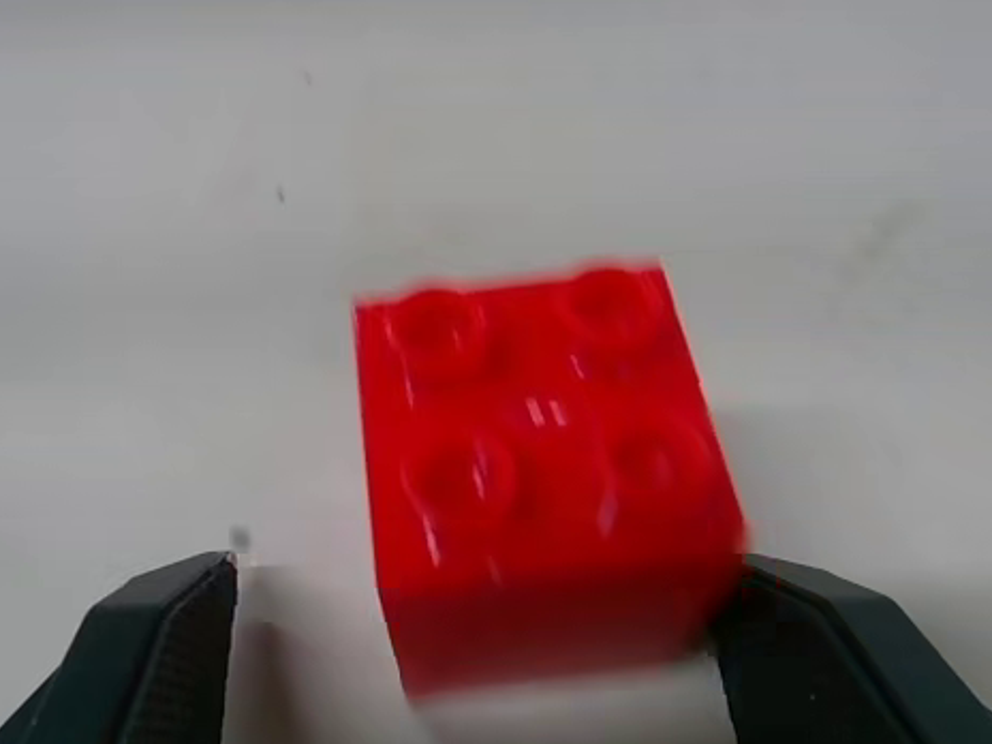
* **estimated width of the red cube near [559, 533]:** 1.3 in
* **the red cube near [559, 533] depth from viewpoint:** 3.1 in
